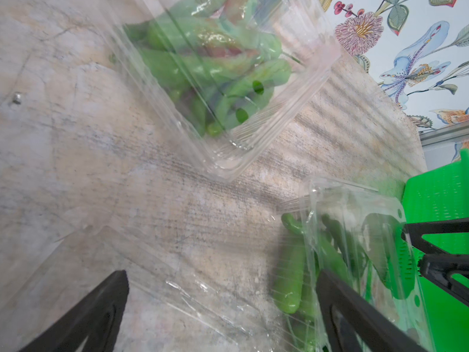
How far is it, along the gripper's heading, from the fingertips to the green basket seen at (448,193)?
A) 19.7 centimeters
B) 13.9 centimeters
A
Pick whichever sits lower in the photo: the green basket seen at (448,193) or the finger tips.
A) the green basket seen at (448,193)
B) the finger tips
B
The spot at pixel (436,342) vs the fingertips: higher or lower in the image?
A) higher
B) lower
B
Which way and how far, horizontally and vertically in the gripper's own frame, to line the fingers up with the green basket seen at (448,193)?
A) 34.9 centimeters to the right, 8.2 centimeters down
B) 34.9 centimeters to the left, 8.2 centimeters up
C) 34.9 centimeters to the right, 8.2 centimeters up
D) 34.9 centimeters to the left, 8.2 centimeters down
A
